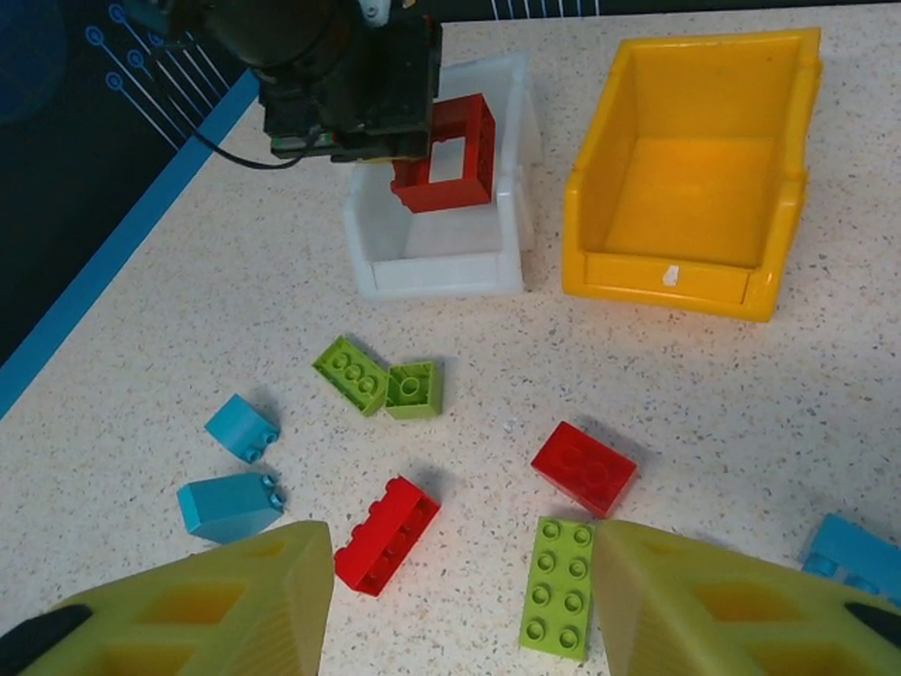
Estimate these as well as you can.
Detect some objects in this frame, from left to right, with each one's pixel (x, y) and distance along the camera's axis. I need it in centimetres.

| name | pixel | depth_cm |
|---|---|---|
| blue toy block | [234, 507] | 34.1 |
| blue toy block | [237, 426] | 37.9 |
| green toy block | [359, 379] | 38.9 |
| red toy block | [377, 547] | 30.1 |
| white plastic bin | [396, 252] | 42.9 |
| green toy block | [414, 390] | 36.7 |
| red toy block | [470, 119] | 34.1 |
| green toy block | [556, 616] | 26.8 |
| red toy block | [590, 472] | 29.5 |
| yellow plastic bin | [686, 186] | 39.3 |
| blue toy block | [843, 551] | 23.5 |

